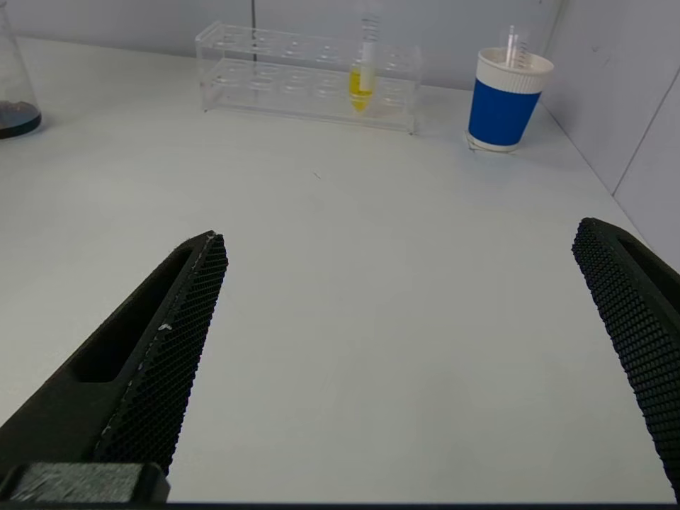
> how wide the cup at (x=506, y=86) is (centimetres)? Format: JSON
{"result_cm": 6.3}
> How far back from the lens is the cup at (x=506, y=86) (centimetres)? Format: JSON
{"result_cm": 45.6}
